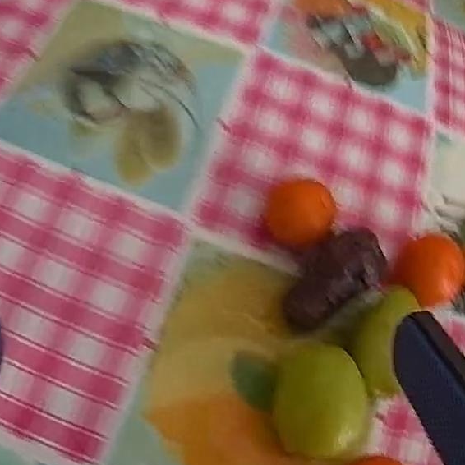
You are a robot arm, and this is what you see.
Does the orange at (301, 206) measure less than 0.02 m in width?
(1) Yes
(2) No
2

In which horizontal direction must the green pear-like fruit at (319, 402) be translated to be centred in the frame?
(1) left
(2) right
1

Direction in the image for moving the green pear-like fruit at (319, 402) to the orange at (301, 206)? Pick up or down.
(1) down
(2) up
2

